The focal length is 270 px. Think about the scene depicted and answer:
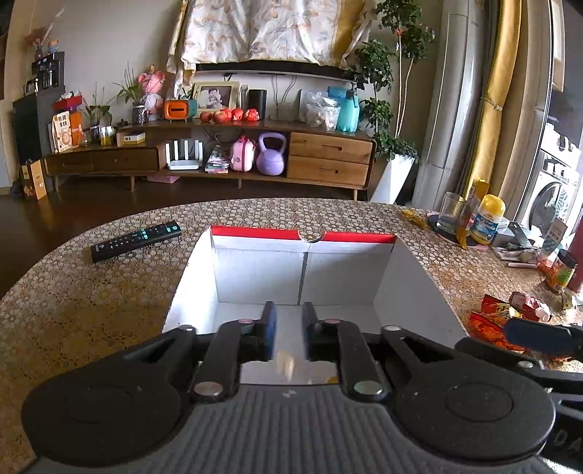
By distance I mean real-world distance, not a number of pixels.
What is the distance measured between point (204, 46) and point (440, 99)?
1.520 meters

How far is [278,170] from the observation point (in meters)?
1.597

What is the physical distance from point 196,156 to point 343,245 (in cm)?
165.3

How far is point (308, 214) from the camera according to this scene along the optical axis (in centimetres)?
54.1

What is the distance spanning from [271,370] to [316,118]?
148.2 centimetres

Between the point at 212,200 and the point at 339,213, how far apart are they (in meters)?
1.199

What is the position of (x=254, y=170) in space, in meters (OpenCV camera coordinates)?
(-0.215, -0.446, 1.640)

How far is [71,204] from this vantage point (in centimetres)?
145.2

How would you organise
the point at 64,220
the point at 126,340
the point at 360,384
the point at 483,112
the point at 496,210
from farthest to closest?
the point at 64,220 → the point at 483,112 → the point at 496,210 → the point at 126,340 → the point at 360,384

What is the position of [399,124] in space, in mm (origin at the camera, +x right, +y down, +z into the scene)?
(713, -771, 1552)

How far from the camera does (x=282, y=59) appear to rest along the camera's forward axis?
137.3 centimetres

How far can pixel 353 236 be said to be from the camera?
0.282m

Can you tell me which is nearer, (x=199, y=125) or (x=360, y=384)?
(x=360, y=384)

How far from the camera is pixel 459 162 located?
141.6cm

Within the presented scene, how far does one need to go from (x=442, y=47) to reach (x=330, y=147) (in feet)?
3.337

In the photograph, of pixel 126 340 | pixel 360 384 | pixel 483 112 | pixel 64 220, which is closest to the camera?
pixel 360 384

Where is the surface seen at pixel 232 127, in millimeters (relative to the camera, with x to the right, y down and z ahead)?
(-332, -678, 1480)

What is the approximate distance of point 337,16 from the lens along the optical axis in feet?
4.041

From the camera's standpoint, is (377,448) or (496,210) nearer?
(377,448)

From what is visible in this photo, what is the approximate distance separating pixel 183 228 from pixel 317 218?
25.4cm

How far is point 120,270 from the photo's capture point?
1.130 ft

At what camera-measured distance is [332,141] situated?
1480mm
